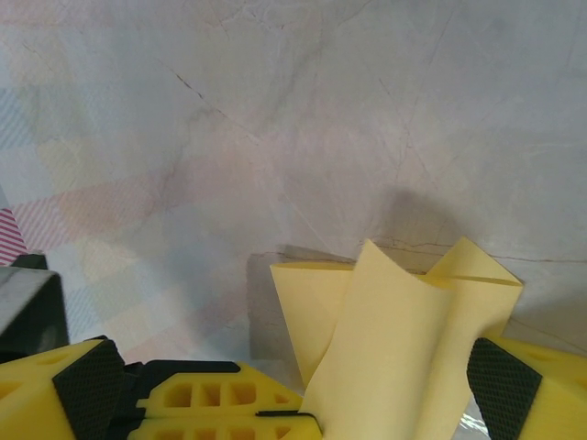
Q1. Give me the fingertip distance to the yellow paper @ (310, 288).
A) 16 millimeters B) 33 millimeters C) 66 millimeters D) 8 millimeters
A1. B)

